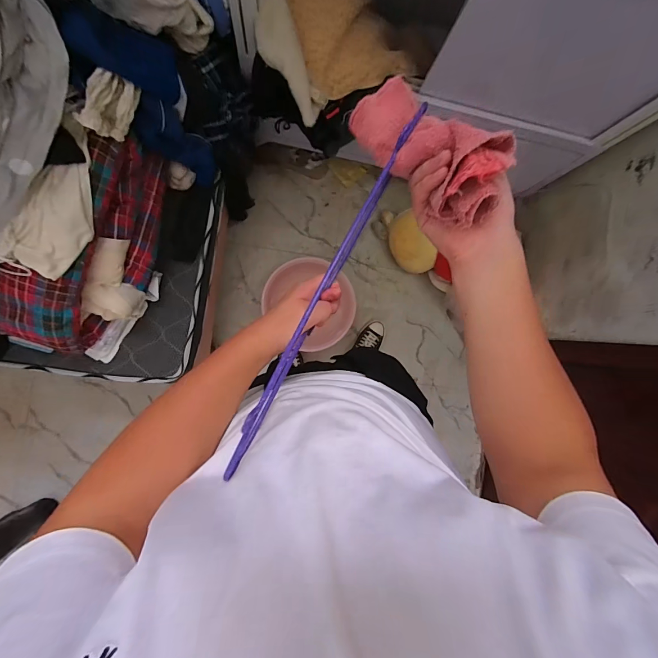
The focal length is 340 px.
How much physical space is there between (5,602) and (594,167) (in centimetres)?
149.9

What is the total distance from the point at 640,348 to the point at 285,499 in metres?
1.199

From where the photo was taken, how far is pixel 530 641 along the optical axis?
0.159 metres

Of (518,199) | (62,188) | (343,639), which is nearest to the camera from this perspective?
(343,639)

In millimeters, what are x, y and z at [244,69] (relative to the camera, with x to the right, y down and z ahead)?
(-230, -709, 927)

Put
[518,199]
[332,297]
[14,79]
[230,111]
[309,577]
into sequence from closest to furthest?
[309,577], [332,297], [14,79], [230,111], [518,199]

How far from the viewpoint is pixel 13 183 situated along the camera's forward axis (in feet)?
2.057

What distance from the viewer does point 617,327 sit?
1.014 m

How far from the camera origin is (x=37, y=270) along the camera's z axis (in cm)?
71.2

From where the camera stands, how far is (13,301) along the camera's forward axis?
0.763m

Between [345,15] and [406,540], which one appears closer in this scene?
[406,540]

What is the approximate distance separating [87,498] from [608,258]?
132.3 centimetres

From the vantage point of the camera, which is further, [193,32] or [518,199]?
[518,199]

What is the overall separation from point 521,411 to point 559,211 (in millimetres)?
1153

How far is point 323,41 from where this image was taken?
793mm

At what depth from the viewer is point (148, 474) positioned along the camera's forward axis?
1.061ft

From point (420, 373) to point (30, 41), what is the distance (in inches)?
57.30

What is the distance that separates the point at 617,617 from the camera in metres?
0.178

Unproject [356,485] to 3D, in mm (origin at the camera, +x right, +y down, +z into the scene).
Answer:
(22, 122, 265)

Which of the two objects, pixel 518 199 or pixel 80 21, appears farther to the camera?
pixel 518 199

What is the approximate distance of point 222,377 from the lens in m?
0.380

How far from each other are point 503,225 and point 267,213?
1186 mm

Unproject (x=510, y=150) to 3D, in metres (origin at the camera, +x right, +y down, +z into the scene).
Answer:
(0.164, -0.162, 0.308)
